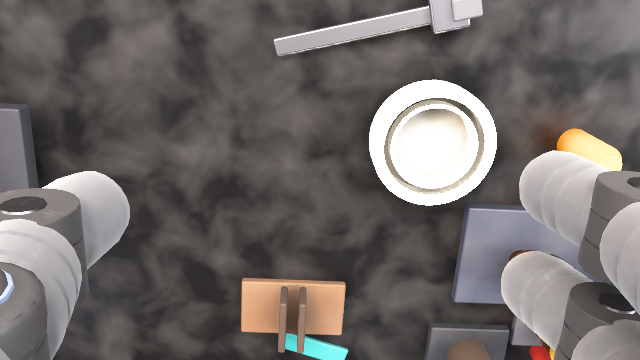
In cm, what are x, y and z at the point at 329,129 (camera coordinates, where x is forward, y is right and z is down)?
(44.2, 0.8, -4.0)

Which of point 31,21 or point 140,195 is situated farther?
point 140,195

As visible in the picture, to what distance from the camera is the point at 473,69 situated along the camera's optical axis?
16.89 inches

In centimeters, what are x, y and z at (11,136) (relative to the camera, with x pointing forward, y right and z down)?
(42.0, -23.2, -3.3)

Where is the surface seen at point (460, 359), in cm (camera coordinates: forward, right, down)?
(48.2, 12.1, 15.5)

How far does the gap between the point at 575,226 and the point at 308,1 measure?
319 mm

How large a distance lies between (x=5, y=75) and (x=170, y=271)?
201 mm

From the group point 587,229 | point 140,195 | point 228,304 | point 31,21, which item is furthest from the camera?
point 228,304

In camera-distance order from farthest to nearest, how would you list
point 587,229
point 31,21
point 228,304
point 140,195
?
point 228,304
point 140,195
point 31,21
point 587,229

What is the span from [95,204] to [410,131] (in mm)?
322

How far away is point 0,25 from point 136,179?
0.487ft

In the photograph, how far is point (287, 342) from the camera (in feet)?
1.653

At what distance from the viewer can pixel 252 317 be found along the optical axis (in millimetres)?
490

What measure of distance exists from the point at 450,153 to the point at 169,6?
9.47 inches

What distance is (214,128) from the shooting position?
0.440 m

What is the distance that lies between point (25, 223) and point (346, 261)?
0.380 meters

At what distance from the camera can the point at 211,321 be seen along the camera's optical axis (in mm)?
500

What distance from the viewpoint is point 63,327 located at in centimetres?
10.8

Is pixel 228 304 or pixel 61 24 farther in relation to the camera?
pixel 228 304

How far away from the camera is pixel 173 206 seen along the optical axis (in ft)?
1.514

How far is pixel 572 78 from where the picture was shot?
43.3cm

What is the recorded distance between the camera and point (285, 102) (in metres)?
0.434

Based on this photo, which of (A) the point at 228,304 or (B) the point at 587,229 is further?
(A) the point at 228,304
